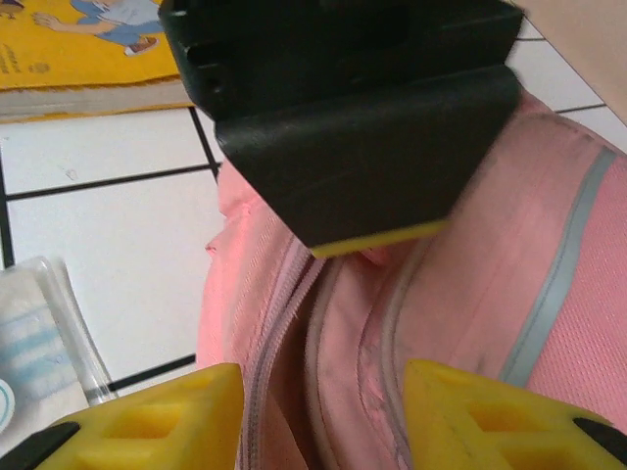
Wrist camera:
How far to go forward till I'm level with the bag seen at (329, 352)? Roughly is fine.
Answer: About 4 cm
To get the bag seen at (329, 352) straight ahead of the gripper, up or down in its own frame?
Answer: Down
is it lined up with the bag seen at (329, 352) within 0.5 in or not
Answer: No
